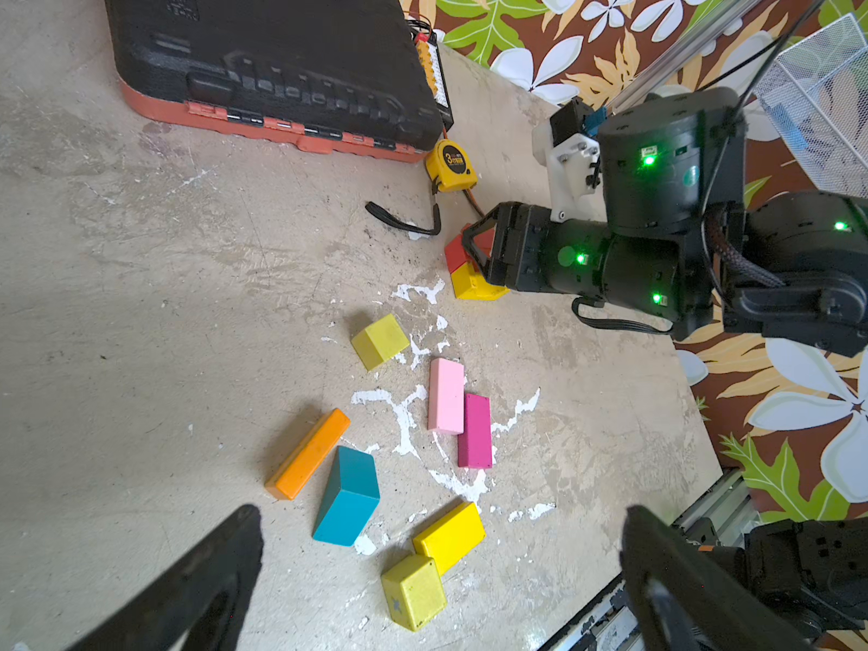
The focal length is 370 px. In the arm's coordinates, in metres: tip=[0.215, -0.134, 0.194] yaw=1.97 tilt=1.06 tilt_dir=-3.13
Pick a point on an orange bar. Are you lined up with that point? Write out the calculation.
Orange bar: at (294, 473)
Spot straight below the gripper: (270, 527)
Gap right in the image ≈ 0.002 m
Gap up in the image ≈ 0.027 m
Image right, in the arm's axes = (cos(yaw), sin(yaw)) = (cos(1.97), sin(1.97)) = (-0.389, 0.921)
Image up, in the arm's axes = (-sin(yaw), cos(yaw)) = (-0.921, -0.389)
Move = gap right * image right + gap up * image up = 0.002 * (-0.389, 0.921) + 0.027 * (-0.921, -0.389) = (-0.026, -0.009) m
New position = tip + move = (0.215, -0.134) + (-0.026, -0.009) = (0.189, -0.143) m
Distance to move = sqrt((-0.026)^2 + (-0.009)^2) = 0.028 m
Lined up (within 0.02 m)? 0.028 >= 0.02, so no
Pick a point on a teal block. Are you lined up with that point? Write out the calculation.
Teal block: at (348, 503)
Spot straight below the gripper: (270, 527)
Gap right in the image ≈ 0.041 m
Gap up in the image ≈ 0.013 m
Image right, in the arm's axes = (cos(yaw), sin(yaw)) = (cos(1.97), sin(1.97)) = (-0.389, 0.921)
Image up, in the arm's axes = (-sin(yaw), cos(yaw)) = (-0.921, -0.389)
Move = gap right * image right + gap up * image up = 0.041 * (-0.389, 0.921) + 0.013 * (-0.921, -0.389) = (-0.028, 0.033) m
New position = tip + move = (0.215, -0.134) + (-0.028, 0.033) = (0.187, -0.101) m
Distance to move = sqrt((-0.028)^2 + 0.033^2) = 0.043 m
Lined up (within 0.02 m)? 0.043 >= 0.02, so no
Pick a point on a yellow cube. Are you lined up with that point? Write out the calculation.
Yellow cube: at (413, 588)
Spot straight below the gripper: (270, 527)
Gap right in the image ≈ 0.091 m
Gap up in the image ≈ -0.034 m
Image right, in the arm's axes = (cos(yaw), sin(yaw)) = (cos(1.97), sin(1.97)) = (-0.389, 0.921)
Image up, in the arm's axes = (-sin(yaw), cos(yaw)) = (-0.921, -0.389)
Move = gap right * image right + gap up * image up = 0.091 * (-0.389, 0.921) + (-0.034) * (-0.921, -0.389) = (-0.004, 0.097) m
New position = tip + move = (0.215, -0.134) + (-0.004, 0.097) = (0.211, -0.037) m
Distance to move = sqrt((-0.004)^2 + 0.097^2) = 0.097 m
Lined up (within 0.02 m)? 0.097 >= 0.02, so no
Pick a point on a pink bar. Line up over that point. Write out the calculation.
Pink bar: at (446, 371)
Spot straight below the gripper: (270, 527)
Gap right in the image ≈ 0.126 m
Gap up in the image ≈ 0.117 m
Image right, in the arm's axes = (cos(yaw), sin(yaw)) = (cos(1.97), sin(1.97)) = (-0.389, 0.921)
Image up, in the arm's axes = (-sin(yaw), cos(yaw)) = (-0.921, -0.389)
Move = gap right * image right + gap up * image up = 0.126 * (-0.389, 0.921) + 0.117 * (-0.921, -0.389) = (-0.157, 0.071) m
New position = tip + move = (0.215, -0.134) + (-0.157, 0.071) = (0.058, -0.063) m
Distance to move = sqrt((-0.157)^2 + 0.071^2) = 0.172 m
Lined up before the move (within 0.02 m)? 0.172 >= 0.02, so no
